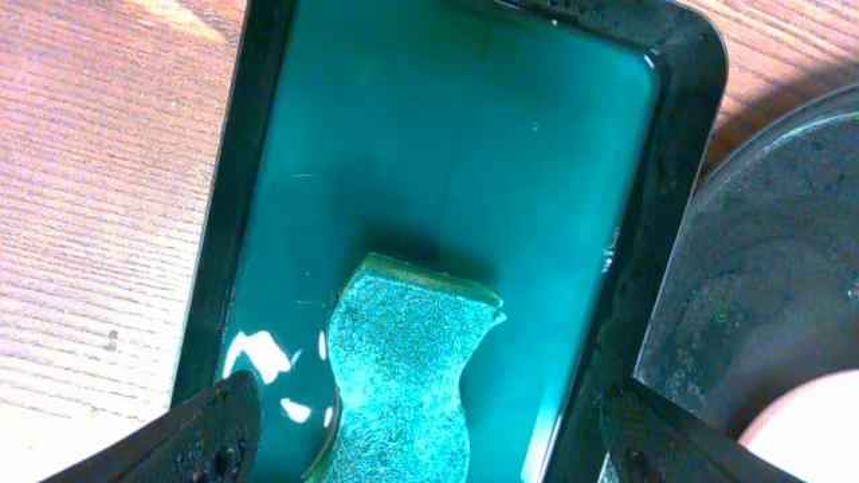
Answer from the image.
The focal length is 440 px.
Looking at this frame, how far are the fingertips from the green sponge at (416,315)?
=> 92 mm.
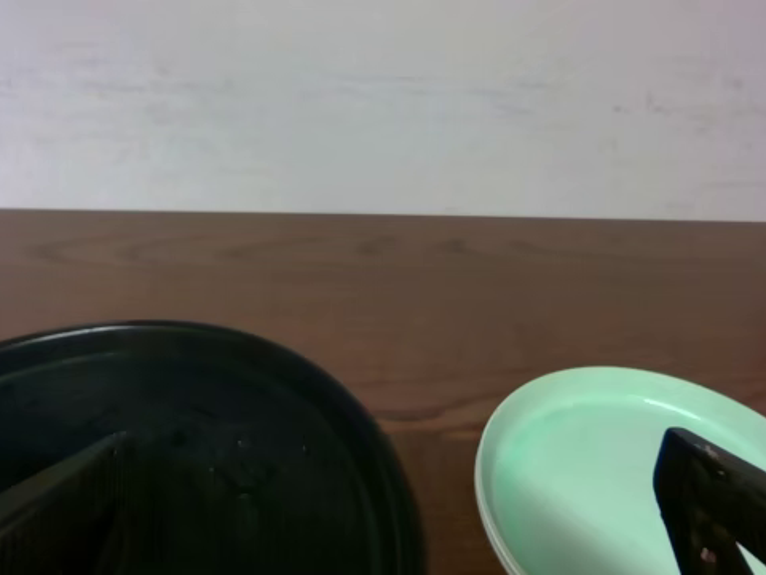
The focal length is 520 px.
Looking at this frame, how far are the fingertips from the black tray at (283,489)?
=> 208 mm.
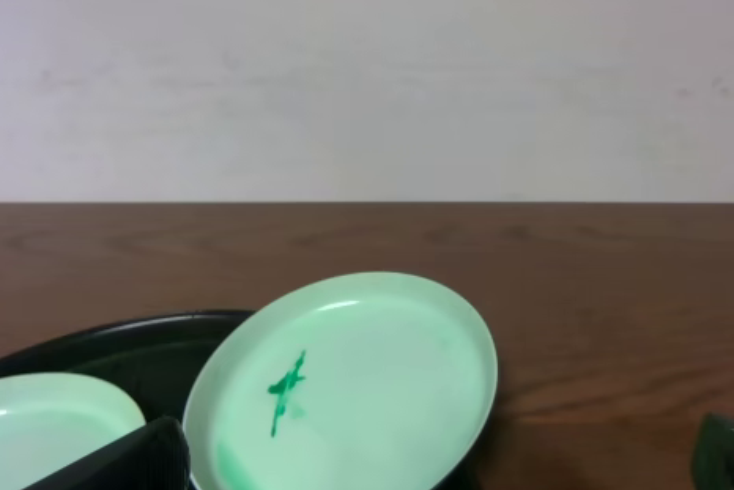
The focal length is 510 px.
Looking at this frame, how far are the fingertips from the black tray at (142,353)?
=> 340 mm.
